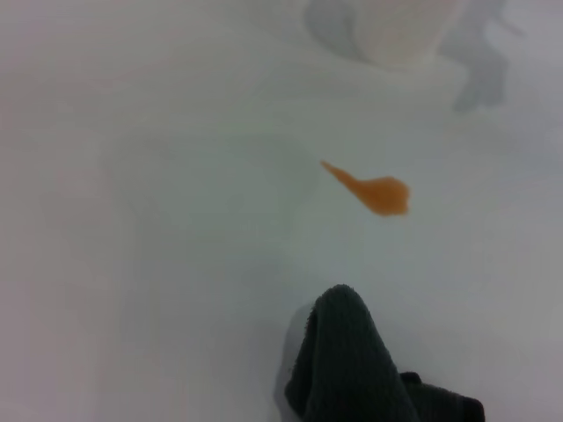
farther object (pixel (48,337) | pixel (434,338)): pixel (434,338)
closer to camera (pixel (542,158) vs pixel (198,205)): pixel (198,205)
3D distance between pixel (198,205) and pixel (434,338) (cm): 11.8
camera range to pixel (532,391) (cm): 22.4
depth reading for pixel (44,355) (cm): 19.4
pixel (542,158) ↔ pixel (48,337) distance (cm): 27.1
pixel (532,391)–pixel (44,355) distance (cm): 19.3
sensor-to-pixel (325,133) distance (cm): 28.7
